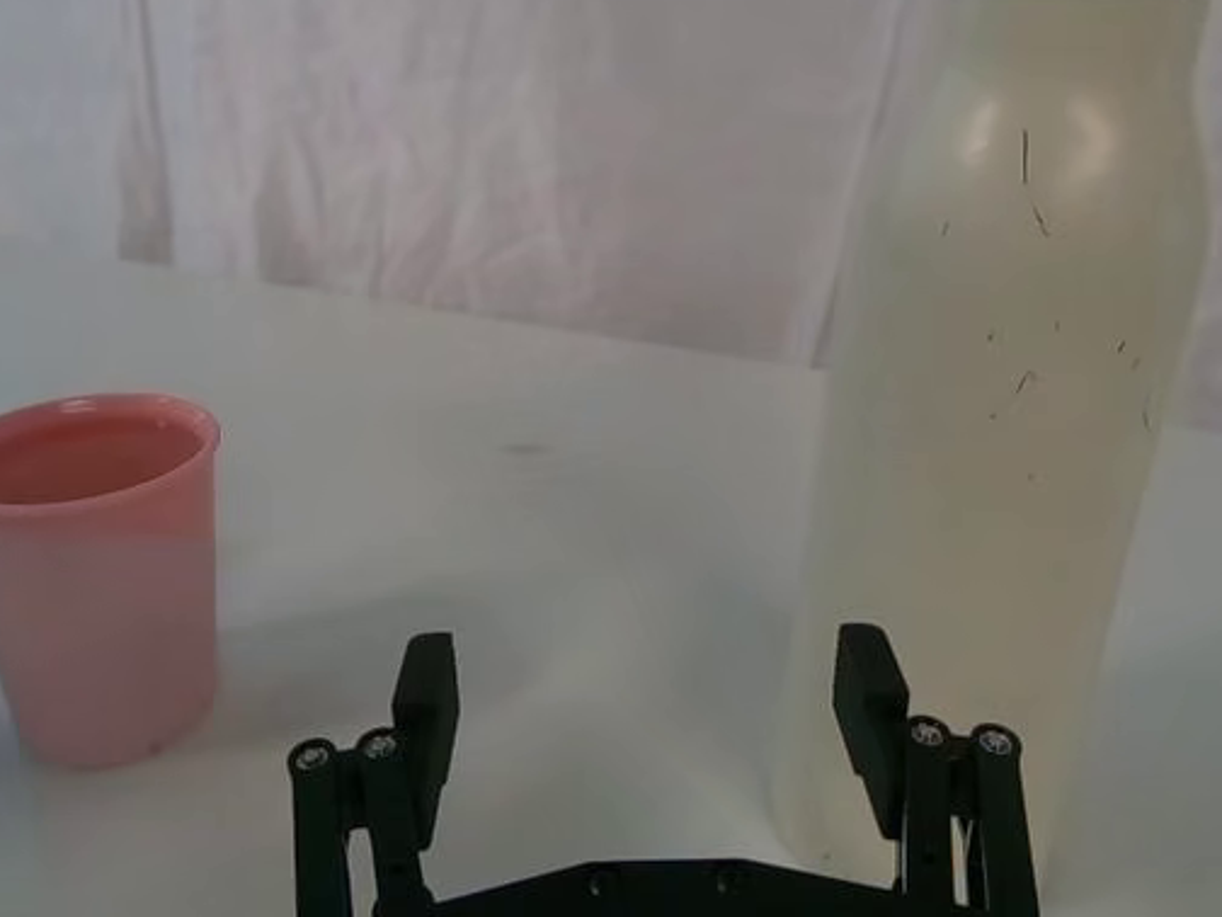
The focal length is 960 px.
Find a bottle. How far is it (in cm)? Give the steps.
Pixel: (1019, 285)
Endpoints: (834, 316), (1164, 398)
Span in the image = sqrt((1164 - 834)^2 + (398 - 316)^2) = 340 px
Actual span: about 6.2 cm
Distance = focal length * actual span / span in the image = 960 * 6.2 / 340 = 17.5 cm
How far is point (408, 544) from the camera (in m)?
0.367
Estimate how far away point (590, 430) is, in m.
0.469
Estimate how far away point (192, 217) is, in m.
0.756
